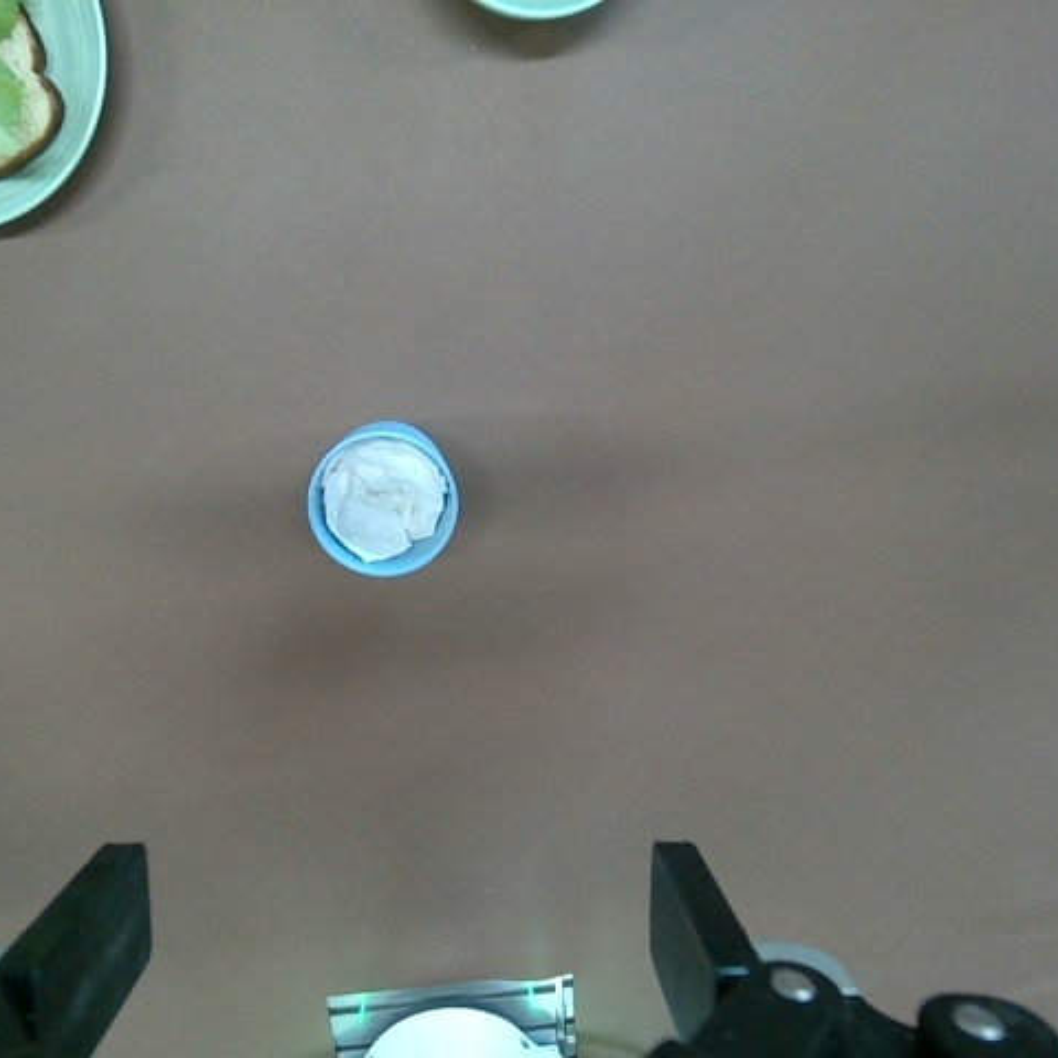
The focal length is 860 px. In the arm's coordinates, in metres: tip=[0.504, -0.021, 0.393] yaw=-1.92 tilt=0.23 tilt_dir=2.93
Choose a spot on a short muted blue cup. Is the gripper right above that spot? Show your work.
Short muted blue cup: pixel (428, 549)
Spot straight below the gripper: (416, 467)
Error right in the picture ≈ 0.006 m
Error up in the picture ≈ -0.039 m
Picture right, in the arm's axes = (cos(yaw), sin(yaw)) = (cos(-1.92), sin(-1.92)) = (-0.342, -0.940)
Picture up, in the arm's axes = (-sin(yaw), cos(yaw)) = (0.940, -0.342)
Move = error right × picture right + error up × picture up = 0.006 × (-0.342, -0.940) + (-0.039) × (0.940, -0.342) = (-0.039, 0.008) m
Goal = tip + move = (0.504, -0.021) + (-0.039, 0.008) = (0.465, -0.013) m
Length of the move = √((-0.039)² + 0.008²) = 0.040 m
Lined up (within 0.02 m)? 0.040 ≥ 0.02, so no
